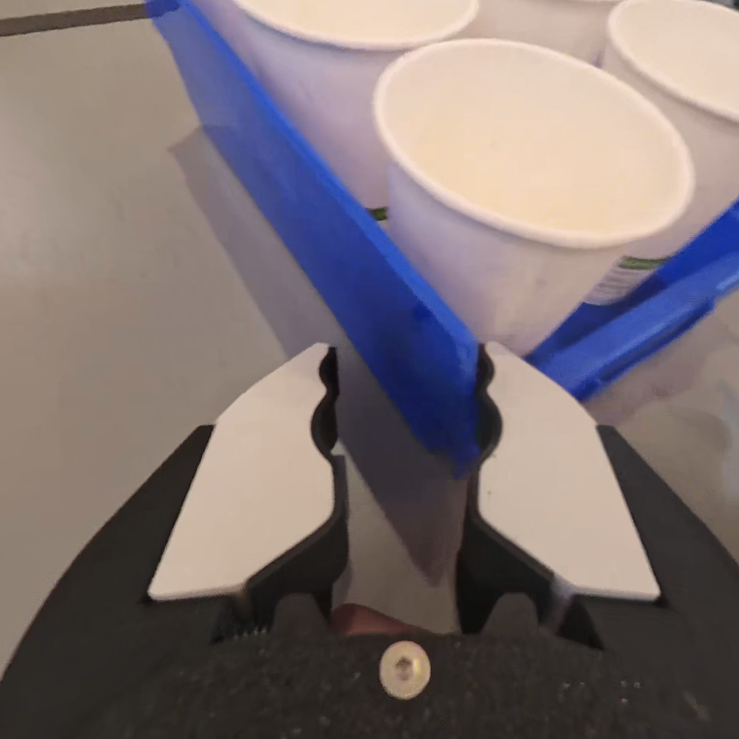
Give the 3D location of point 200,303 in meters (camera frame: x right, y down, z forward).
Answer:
(-0.081, -0.033, 0.218)

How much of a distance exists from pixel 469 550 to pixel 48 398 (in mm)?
191

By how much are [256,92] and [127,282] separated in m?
0.13

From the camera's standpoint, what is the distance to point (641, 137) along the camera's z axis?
0.12m

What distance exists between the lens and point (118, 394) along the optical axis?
192mm

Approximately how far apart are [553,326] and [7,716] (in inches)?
5.80

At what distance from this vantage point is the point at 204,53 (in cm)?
16.7

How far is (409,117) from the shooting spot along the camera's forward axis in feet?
0.39

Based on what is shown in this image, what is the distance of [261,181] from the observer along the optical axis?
0.20 meters

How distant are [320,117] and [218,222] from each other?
0.11 metres

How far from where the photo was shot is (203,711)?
0.154 feet

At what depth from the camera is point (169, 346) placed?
205 millimetres

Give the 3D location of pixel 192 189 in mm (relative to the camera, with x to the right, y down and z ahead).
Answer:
(-101, -105, 259)

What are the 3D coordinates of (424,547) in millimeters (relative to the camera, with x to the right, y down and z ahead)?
(23, 70, 163)

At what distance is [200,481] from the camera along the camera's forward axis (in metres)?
0.08

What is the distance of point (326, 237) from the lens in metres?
0.14

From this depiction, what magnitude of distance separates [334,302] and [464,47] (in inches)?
4.08

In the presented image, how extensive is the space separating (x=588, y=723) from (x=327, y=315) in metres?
0.19
